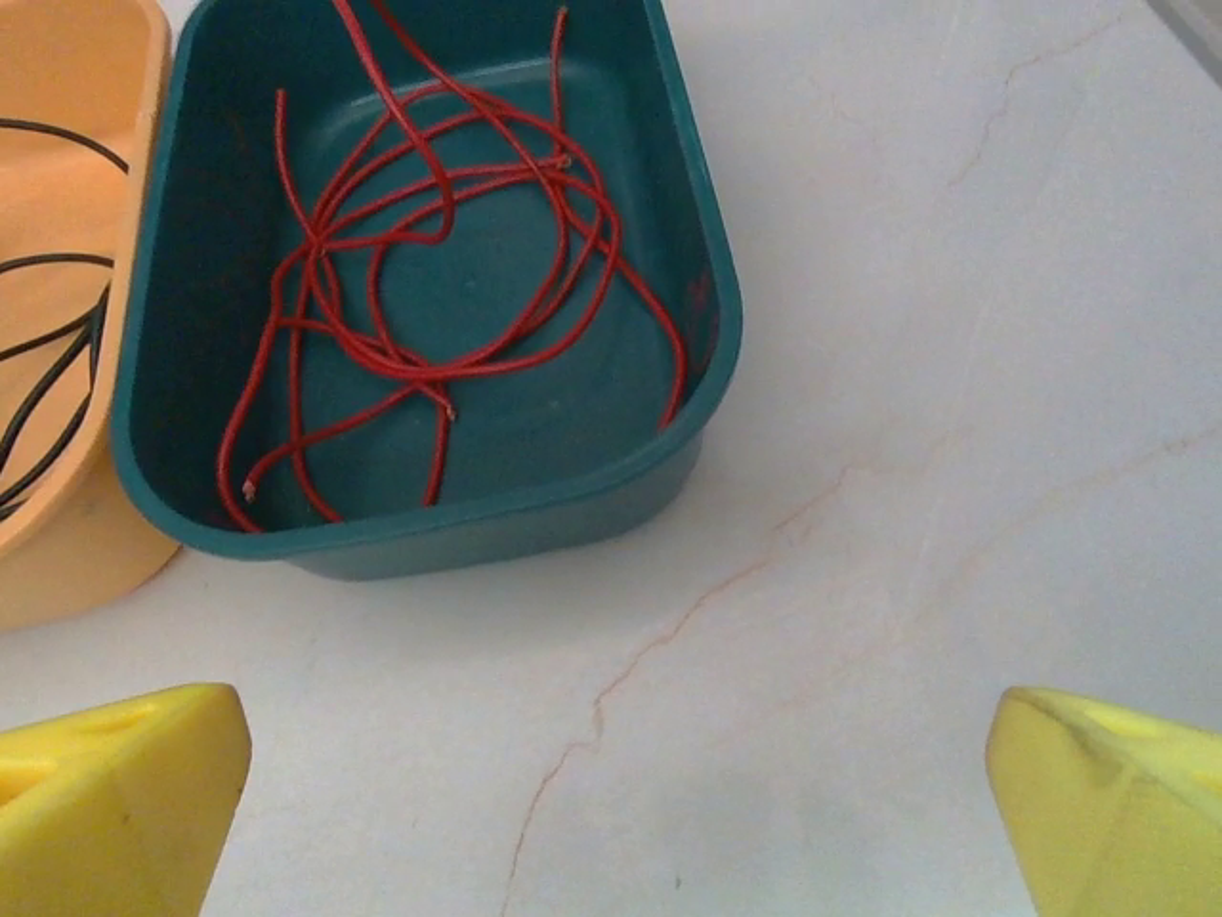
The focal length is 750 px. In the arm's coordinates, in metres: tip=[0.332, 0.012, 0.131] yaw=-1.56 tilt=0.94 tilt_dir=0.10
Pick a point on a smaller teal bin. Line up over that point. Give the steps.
Smaller teal bin: pixel (562, 459)
Spot straight below the gripper: (666, 783)
Error right in the picture ≈ -0.030 m
Error up in the picture ≈ 0.095 m
Picture right, in the arm's axes = (cos(yaw), sin(yaw)) = (cos(-1.56), sin(-1.56)) = (0.011, -1.000)
Picture up, in the arm's axes = (-sin(yaw), cos(yaw)) = (1.000, 0.011)
Move = error right × picture right + error up × picture up = -0.030 × (0.011, -1.000) + 0.095 × (1.000, 0.011) = (0.095, 0.031) m
Goal = tip + move = (0.332, 0.012) + (0.095, 0.031) = (0.427, 0.043) m
Length of the move = √(0.095² + 0.031²) = 0.100 m
Lined up before moving (within 0.02 m)? 0.100 ≥ 0.02, so no
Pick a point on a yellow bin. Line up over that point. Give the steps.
Yellow bin: pixel (83, 62)
Spot straight below the gripper: (666, 783)
Error right in the picture ≈ -0.226 m
Error up in the picture ≈ 0.264 m
Picture right, in the arm's axes = (cos(yaw), sin(yaw)) = (cos(-1.56), sin(-1.56)) = (0.011, -1.000)
Picture up, in the arm's axes = (-sin(yaw), cos(yaw)) = (1.000, 0.011)
Move = error right × picture right + error up × picture up = -0.226 × (0.011, -1.000) + 0.264 × (1.000, 0.011) = (0.262, 0.229) m
Goal = tip + move = (0.332, 0.012) + (0.262, 0.229) = (0.594, 0.241) m
Length of the move = √(0.262² + 0.229²) = 0.348 m
Lined up before moving (within 0.02 m)? 0.348 ≥ 0.02, so no
